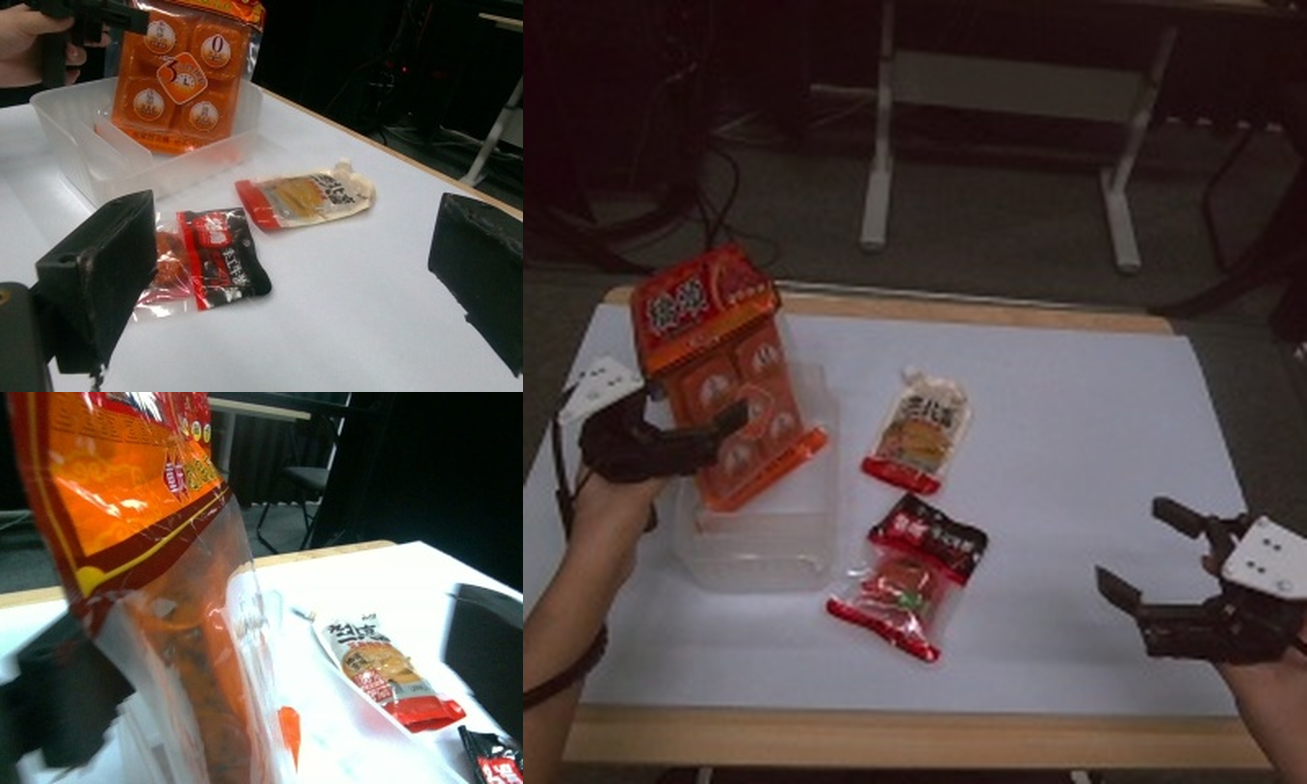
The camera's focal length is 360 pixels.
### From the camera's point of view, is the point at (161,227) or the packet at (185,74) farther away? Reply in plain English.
Between the packet at (185,74) and the point at (161,227), the greater distance from the camera belongs to the packet at (185,74).

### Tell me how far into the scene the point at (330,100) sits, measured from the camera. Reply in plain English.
The point at (330,100) sits 169.7 centimeters from the camera.

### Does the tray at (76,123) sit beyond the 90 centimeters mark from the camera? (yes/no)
no

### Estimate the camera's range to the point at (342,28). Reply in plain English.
From where the picture was taken, the point at (342,28) is about 149.1 centimeters away.

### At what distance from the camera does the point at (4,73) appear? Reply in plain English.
Along the camera's viewing axis, the point at (4,73) is 35.2 centimeters out.

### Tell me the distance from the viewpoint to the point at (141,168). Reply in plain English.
In camera coordinates, the point at (141,168) has a depth of 37.5 centimeters.

